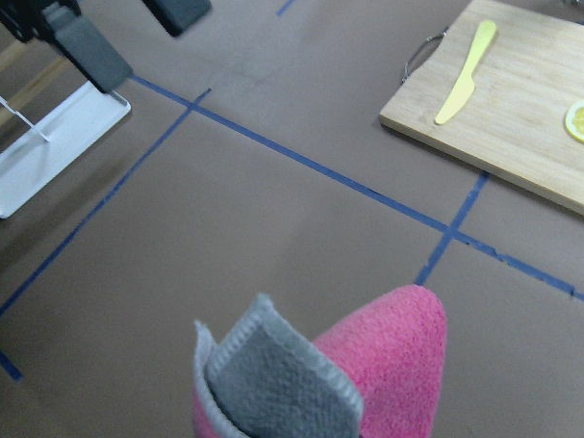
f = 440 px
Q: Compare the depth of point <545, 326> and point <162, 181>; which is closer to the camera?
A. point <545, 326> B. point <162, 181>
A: A. point <545, 326>
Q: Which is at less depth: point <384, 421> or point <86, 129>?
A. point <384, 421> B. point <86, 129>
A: A. point <384, 421>
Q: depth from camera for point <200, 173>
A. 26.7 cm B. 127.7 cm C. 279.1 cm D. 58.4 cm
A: D. 58.4 cm
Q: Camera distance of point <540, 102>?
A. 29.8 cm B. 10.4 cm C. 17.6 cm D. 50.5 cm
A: D. 50.5 cm
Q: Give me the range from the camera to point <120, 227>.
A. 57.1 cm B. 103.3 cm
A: A. 57.1 cm
